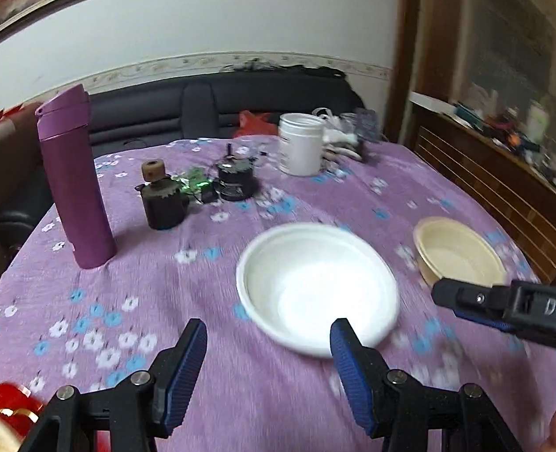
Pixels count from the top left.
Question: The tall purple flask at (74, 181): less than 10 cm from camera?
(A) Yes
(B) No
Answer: (B)

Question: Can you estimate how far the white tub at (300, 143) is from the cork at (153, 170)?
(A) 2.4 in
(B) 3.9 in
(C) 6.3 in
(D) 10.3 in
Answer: (D)

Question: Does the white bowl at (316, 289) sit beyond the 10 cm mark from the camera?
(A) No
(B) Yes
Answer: (B)

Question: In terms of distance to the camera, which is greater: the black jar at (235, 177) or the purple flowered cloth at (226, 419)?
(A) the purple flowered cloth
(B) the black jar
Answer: (B)

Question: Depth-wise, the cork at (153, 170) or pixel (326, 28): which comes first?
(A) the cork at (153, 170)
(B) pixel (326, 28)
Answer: (A)

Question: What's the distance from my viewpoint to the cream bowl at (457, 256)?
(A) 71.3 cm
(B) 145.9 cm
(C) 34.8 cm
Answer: (C)

